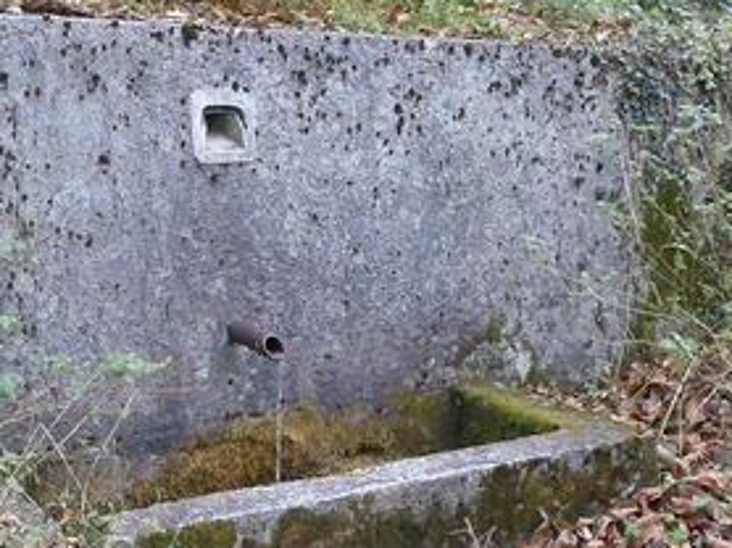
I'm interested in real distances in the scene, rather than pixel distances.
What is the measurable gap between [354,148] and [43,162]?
4.46ft

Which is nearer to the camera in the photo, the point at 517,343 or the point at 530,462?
the point at 530,462

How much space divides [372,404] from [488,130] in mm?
1292

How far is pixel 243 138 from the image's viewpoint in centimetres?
496

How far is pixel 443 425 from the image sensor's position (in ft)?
18.4

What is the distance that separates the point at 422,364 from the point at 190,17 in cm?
174

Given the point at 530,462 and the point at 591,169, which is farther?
the point at 591,169

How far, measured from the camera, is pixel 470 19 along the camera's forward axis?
6121 millimetres

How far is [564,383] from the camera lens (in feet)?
19.7

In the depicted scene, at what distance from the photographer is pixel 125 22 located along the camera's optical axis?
184 inches

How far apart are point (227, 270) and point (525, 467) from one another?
1.34 metres

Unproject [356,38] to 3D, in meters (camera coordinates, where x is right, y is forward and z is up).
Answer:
(-0.04, 5.27, 0.94)

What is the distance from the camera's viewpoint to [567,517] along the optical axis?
4813 mm

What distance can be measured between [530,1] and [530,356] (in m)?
2.06

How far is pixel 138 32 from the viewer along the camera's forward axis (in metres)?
4.68

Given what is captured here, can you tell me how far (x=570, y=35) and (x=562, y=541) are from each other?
8.50 feet

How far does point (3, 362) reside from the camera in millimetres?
4369

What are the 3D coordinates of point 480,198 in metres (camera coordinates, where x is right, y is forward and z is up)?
(0.49, 5.68, 0.32)

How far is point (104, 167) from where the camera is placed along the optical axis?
4.60 m

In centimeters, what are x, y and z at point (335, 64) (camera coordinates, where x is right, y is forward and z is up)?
(-13, 521, 83)
